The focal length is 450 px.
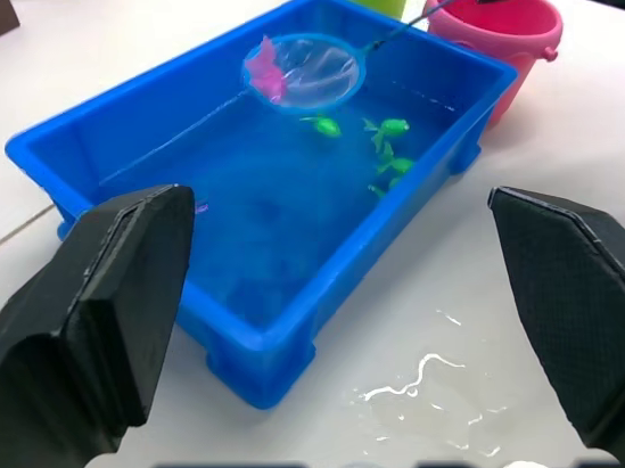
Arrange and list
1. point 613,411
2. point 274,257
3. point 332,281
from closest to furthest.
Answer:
point 613,411 → point 332,281 → point 274,257

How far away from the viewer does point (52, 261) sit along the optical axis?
0.06m

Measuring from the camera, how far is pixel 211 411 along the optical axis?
0.22m

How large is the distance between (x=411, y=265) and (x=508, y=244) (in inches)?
7.42

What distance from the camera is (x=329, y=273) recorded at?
198mm

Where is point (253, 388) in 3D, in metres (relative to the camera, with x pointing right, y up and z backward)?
(-0.028, -0.071, -0.208)

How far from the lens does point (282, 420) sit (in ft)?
0.72

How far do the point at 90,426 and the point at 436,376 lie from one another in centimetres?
20.4

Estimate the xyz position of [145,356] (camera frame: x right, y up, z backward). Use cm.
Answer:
(-2.5, -1.9, -6.8)

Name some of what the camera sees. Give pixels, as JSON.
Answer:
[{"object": "small round pink plastic bucket", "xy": [504, 37]}]

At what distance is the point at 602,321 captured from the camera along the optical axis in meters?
0.06

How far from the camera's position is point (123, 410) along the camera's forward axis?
68mm

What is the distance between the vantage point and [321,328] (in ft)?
0.82

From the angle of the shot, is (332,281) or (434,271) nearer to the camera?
(332,281)

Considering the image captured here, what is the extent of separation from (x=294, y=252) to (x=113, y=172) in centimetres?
12.8

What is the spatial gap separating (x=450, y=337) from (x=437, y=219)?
0.09 m

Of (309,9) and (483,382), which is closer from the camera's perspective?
(483,382)

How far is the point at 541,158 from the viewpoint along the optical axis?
13.79 inches
